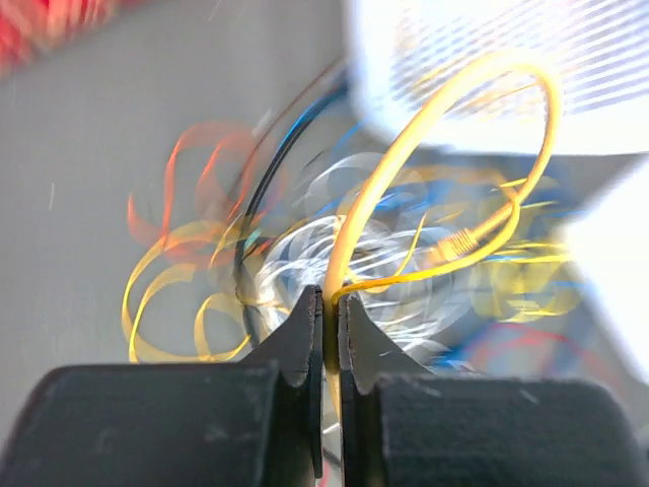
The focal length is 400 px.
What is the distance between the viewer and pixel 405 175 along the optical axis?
14.30 inches

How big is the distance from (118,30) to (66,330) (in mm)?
235

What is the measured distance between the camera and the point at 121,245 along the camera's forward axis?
30.3cm

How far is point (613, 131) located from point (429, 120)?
242 mm

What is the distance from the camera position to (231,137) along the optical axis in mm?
328

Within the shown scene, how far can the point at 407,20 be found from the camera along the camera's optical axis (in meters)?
0.353

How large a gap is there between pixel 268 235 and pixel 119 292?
122 millimetres

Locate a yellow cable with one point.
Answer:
[349, 239]

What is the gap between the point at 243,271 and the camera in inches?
12.72

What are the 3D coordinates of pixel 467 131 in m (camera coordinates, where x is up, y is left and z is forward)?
(0.075, -0.091, 0.261)

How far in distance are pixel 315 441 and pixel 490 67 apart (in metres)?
0.123

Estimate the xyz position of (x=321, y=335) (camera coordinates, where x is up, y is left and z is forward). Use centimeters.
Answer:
(-2.3, 0.2, 9.9)

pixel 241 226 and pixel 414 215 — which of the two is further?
pixel 414 215

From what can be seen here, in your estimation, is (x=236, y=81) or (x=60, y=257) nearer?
(x=60, y=257)

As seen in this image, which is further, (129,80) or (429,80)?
(429,80)

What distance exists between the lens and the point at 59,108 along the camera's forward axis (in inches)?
11.69

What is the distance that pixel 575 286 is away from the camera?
404 mm

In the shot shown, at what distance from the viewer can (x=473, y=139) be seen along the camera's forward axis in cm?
26.4
